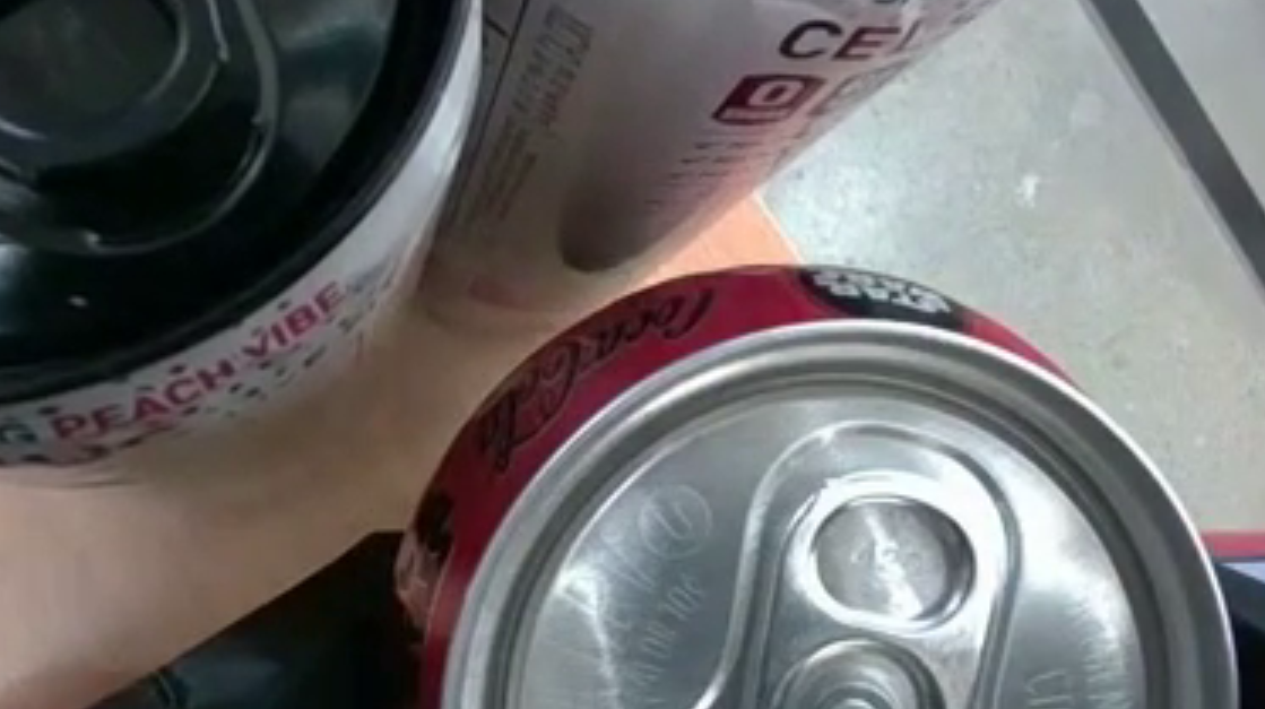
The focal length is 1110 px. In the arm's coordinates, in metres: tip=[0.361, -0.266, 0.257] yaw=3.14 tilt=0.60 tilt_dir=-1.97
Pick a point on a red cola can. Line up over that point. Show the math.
Red cola can: at (835, 700)
Where the gripper would land: (797, 592)
Error right in the image ~ -0.010 m (measured in the arm's xy plane; from this camera angle, the point appears right of the landing spot)
Error up in the image ~ -0.007 m
Image right, in the arm's axes = (cos(yaw), sin(yaw)) = (cos(3.14), sin(3.14)) = (-1.000, 0.002)
Image up, in the arm's axes = (-sin(yaw), cos(yaw)) = (-0.002, -1.000)
Move = error right * image right + error up * image up = -0.010 * (-1.000, 0.002) + (-0.007) * (-0.002, -1.000) = (0.010, 0.007) m
Goal = tip + move = (0.361, -0.266) + (0.010, 0.007) = (0.371, -0.259) m
Length of the move = sqrt(0.010**2 + 0.007**2) = 0.012 m
Already lined up (within 0.02 m)? 0.012 < 0.02, so yes
